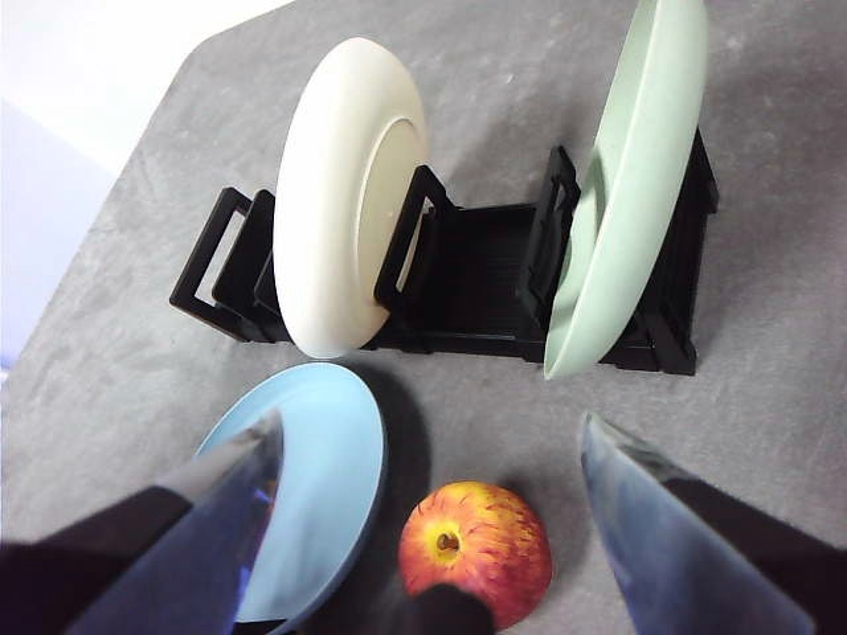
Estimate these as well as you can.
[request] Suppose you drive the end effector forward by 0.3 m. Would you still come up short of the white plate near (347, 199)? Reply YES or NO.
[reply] NO
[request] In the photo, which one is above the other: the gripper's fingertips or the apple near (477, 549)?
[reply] In the photo, the gripper's fingertips are above the apple near (477, 549).
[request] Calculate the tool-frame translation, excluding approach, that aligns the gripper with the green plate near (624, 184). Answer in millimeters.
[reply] Shift 65 mm right and 40 mm up.
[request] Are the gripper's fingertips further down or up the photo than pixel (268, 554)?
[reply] The gripper's fingertips are further up in the photo.
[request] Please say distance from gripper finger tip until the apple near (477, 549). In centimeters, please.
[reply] My estimate: 16.7 cm.
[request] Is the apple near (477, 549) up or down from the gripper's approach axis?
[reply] Go down.
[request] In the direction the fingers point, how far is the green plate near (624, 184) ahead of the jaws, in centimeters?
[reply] 9.2 cm.
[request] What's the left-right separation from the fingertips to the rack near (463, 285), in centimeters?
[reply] 2.3 cm right.
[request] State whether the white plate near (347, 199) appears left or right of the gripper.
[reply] My answer: left.
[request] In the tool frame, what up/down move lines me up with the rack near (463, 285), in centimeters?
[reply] Move the gripper 6.6 cm down.
